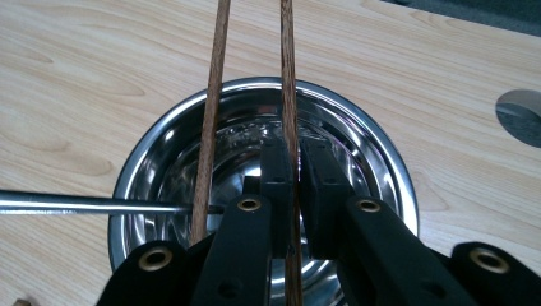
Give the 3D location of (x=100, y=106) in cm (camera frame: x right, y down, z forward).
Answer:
(-13.4, -3.7, 21.8)

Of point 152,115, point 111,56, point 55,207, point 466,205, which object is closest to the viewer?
point 55,207

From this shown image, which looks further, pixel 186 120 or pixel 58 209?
pixel 186 120

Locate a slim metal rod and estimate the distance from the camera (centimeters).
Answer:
(75, 202), 11.7 centimeters

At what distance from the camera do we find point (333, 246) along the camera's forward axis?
0.077 metres

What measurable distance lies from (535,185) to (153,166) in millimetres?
230

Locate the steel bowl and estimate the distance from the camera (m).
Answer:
(396, 184), 0.126 m

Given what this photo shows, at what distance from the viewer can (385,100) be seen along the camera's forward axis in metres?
0.208

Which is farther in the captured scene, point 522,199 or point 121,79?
point 121,79

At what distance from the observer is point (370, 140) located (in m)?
0.137

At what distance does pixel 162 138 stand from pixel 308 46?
151 millimetres

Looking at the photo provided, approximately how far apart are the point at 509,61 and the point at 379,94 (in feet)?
0.364

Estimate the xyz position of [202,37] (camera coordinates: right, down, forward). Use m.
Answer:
(-0.060, -0.103, 0.246)

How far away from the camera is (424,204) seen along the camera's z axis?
0.172 metres

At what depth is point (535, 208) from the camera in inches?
6.60

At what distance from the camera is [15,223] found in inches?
7.05

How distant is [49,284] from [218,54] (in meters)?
0.167

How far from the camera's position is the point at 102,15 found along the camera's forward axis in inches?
10.49

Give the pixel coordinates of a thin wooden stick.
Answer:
(286, 70)

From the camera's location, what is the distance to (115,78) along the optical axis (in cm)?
23.0
